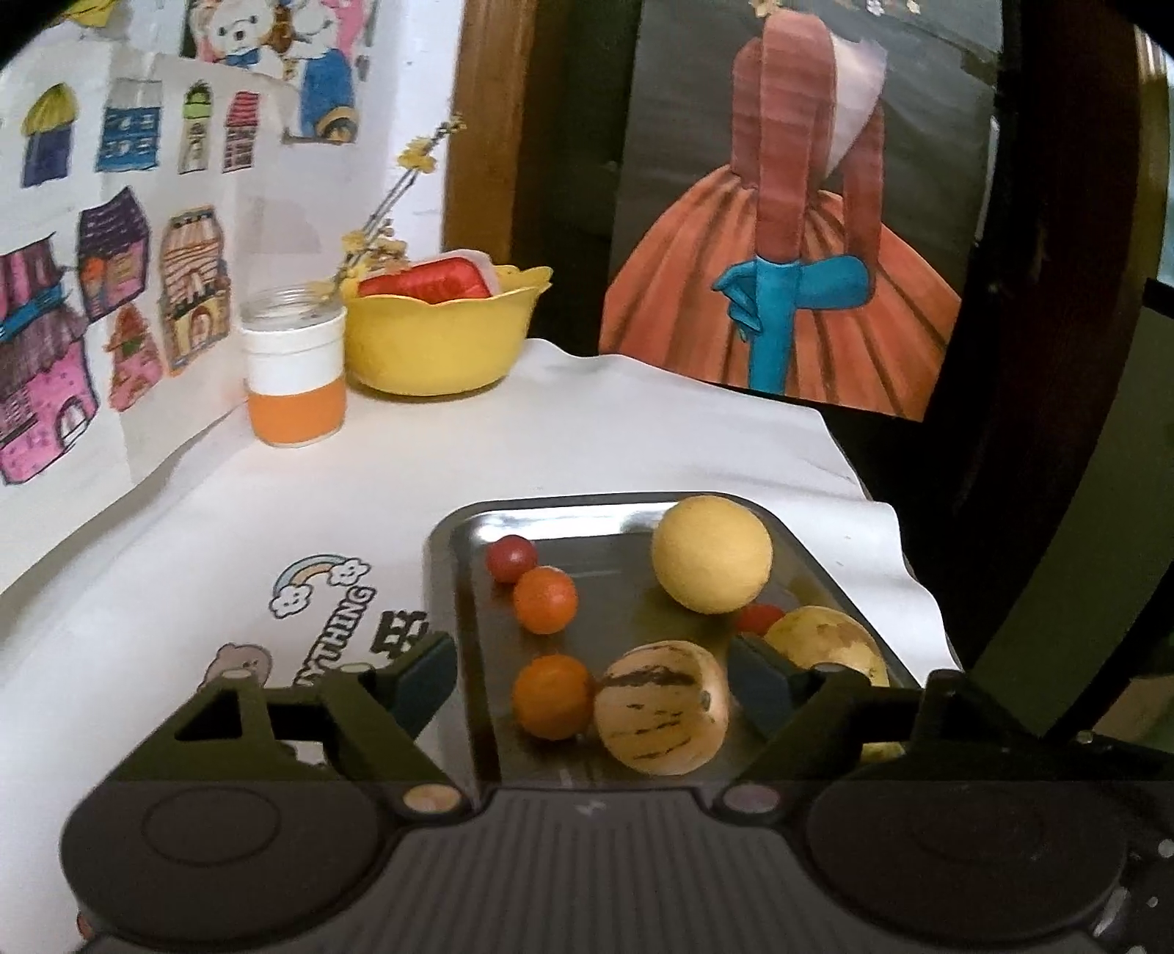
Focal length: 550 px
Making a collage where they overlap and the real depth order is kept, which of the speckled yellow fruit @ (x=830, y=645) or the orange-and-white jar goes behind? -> the orange-and-white jar
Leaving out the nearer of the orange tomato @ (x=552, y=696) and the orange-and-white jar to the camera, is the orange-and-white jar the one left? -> yes
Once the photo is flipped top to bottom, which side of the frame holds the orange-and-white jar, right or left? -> left
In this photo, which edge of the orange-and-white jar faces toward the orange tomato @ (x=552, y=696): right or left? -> right
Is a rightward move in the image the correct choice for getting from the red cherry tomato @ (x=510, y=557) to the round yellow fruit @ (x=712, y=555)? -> yes
